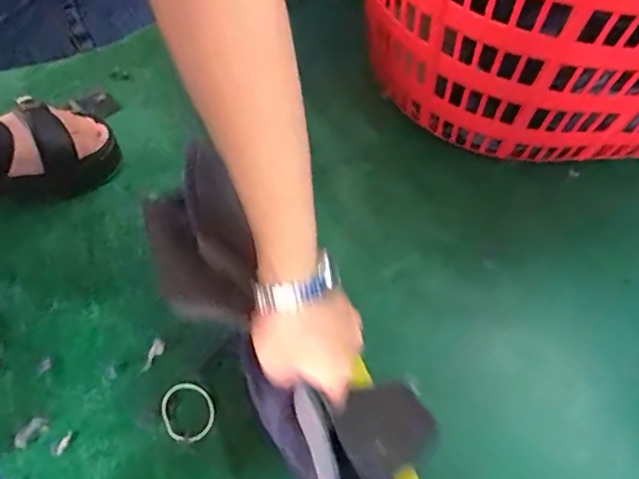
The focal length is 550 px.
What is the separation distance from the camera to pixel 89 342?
0.477 meters

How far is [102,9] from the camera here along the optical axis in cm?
37.7

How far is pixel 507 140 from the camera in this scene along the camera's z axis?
1.847ft

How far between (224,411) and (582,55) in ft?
1.350

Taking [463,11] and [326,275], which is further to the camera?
[463,11]

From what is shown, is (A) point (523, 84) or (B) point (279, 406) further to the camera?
(A) point (523, 84)

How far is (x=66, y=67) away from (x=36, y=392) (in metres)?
0.391

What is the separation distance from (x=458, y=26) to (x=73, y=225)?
0.412m

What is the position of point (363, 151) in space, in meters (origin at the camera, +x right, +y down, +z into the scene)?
(0.051, -0.101, 0.628)

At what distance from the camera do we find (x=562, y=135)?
1.774 ft

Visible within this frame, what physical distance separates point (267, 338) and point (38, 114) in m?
0.357

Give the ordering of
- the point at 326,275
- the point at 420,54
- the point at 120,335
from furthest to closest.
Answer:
the point at 420,54 > the point at 120,335 > the point at 326,275

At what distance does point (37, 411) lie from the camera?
449 mm

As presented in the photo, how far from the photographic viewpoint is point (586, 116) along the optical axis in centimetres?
51.1

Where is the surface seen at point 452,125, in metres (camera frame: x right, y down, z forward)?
(0.140, -0.120, 0.574)

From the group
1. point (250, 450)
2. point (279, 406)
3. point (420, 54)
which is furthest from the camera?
point (420, 54)

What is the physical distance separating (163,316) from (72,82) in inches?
13.44

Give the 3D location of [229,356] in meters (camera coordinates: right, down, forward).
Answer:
(-0.077, 0.100, 0.466)

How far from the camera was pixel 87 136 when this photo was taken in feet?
1.806

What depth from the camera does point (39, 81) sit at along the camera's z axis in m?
0.645

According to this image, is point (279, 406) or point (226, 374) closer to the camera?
point (279, 406)

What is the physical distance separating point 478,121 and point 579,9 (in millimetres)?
156

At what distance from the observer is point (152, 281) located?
1.680 ft
